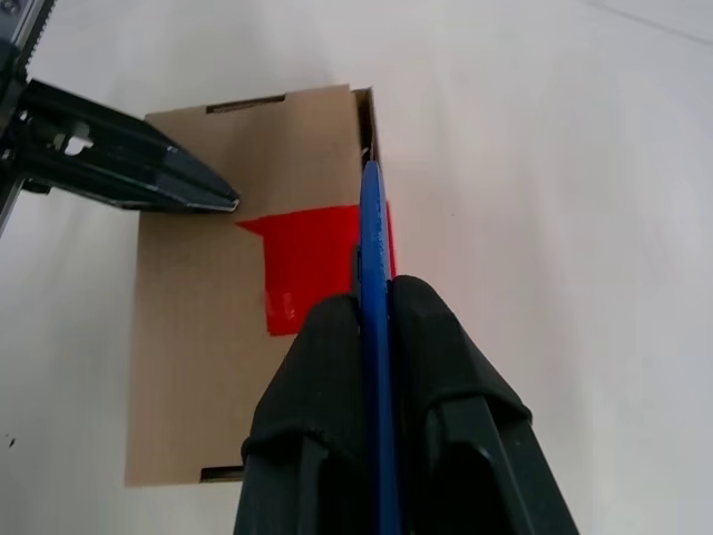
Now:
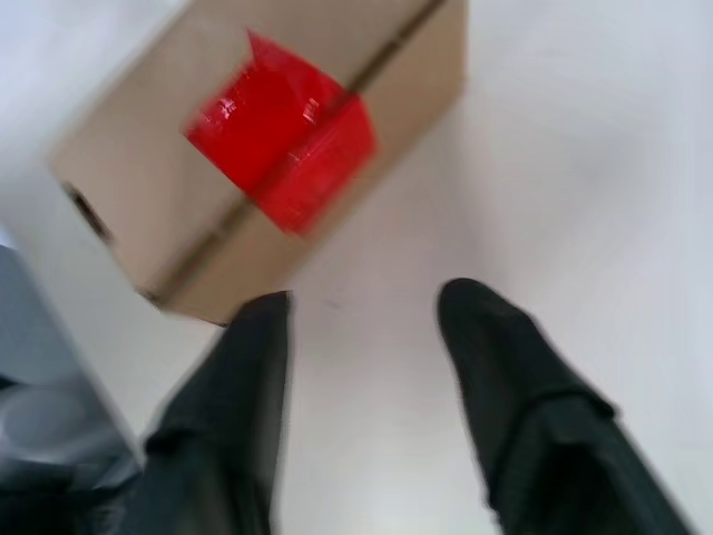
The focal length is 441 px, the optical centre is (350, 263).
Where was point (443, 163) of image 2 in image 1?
hidden
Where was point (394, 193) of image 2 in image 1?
hidden
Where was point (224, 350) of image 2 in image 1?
on the gripper
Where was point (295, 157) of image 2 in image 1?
moved
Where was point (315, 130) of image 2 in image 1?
moved
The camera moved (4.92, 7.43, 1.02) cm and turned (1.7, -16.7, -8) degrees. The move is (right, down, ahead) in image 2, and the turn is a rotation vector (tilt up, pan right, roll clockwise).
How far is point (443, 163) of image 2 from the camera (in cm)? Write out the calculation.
Match in image 1: hidden, so can't triangulate
Depth by eye ≈ 18.4 cm
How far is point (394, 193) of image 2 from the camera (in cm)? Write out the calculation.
Match in image 1: hidden, so can't triangulate
Depth by eye ≈ 18.6 cm
